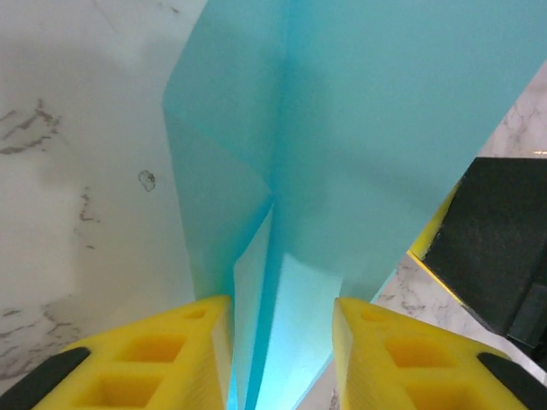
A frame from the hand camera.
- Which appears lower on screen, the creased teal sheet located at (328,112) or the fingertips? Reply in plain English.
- The fingertips are lower in the picture.
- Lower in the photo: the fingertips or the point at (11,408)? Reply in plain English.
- The point at (11,408) is lower in the photo.
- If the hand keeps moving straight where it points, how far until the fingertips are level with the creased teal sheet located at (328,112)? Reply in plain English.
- 36 millimeters forward.
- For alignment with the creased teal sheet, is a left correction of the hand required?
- no
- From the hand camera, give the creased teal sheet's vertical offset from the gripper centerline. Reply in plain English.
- About 45 millimeters up.
